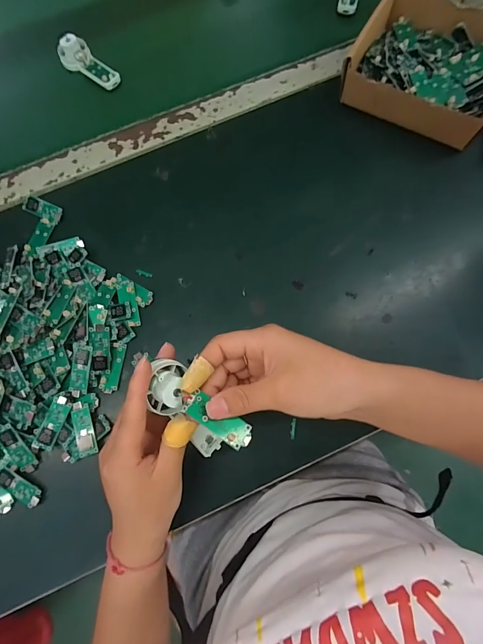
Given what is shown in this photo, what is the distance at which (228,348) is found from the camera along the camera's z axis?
23.6cm

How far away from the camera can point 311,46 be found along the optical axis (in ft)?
1.80

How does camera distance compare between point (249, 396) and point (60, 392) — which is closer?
point (249, 396)

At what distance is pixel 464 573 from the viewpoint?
18.3 centimetres

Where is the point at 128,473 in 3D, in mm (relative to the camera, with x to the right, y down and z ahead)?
(-77, 102, 227)

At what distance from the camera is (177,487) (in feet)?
0.83

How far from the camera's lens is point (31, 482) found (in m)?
0.32

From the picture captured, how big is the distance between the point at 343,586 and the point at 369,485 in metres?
0.23

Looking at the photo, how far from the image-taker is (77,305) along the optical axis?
338mm

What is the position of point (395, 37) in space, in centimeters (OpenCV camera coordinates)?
(18.7, -34.4, 40.5)

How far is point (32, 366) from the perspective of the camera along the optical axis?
336 millimetres

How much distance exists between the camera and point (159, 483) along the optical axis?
0.791 ft

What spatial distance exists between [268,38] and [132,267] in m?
0.47

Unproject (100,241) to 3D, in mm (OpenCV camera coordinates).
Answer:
(-159, -91, 378)

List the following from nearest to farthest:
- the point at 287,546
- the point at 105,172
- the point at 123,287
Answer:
the point at 287,546 → the point at 123,287 → the point at 105,172

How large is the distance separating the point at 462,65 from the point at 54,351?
548 mm

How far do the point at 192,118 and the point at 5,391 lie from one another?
0.38 meters

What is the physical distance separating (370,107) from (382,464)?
0.45 metres

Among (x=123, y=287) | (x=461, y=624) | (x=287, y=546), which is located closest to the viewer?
(x=461, y=624)

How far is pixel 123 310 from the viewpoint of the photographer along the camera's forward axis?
13.85 inches

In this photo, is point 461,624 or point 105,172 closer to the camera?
point 461,624

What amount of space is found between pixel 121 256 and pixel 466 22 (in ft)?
1.58

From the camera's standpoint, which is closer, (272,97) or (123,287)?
(123,287)
